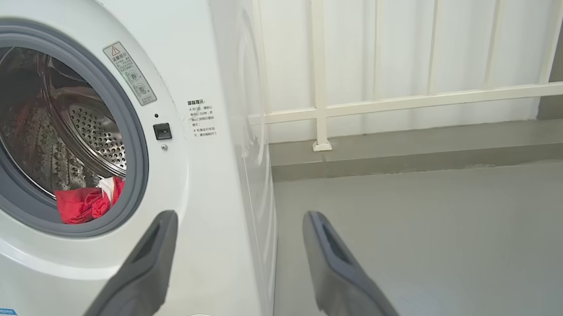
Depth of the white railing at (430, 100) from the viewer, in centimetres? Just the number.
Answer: 116.4
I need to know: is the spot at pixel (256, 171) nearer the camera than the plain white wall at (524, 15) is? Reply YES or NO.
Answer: YES.
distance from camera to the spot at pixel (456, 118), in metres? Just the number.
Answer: 1.271
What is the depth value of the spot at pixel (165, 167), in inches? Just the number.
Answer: 16.2
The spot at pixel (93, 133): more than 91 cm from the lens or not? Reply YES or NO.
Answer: NO.
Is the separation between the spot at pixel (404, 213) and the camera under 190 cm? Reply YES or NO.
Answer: YES.
